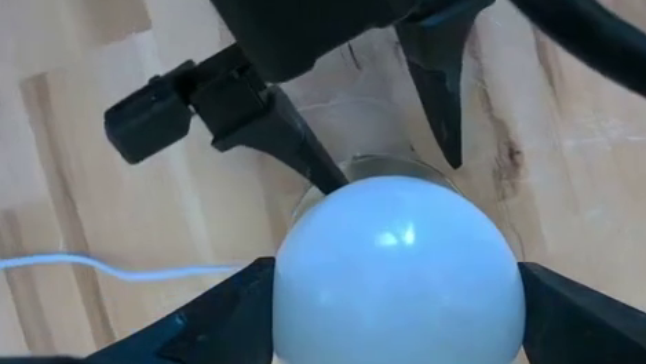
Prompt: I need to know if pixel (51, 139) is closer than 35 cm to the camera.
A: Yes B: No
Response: A: Yes

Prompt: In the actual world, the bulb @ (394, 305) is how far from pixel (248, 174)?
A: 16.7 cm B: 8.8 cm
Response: A: 16.7 cm

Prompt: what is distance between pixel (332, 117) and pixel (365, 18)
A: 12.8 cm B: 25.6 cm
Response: A: 12.8 cm

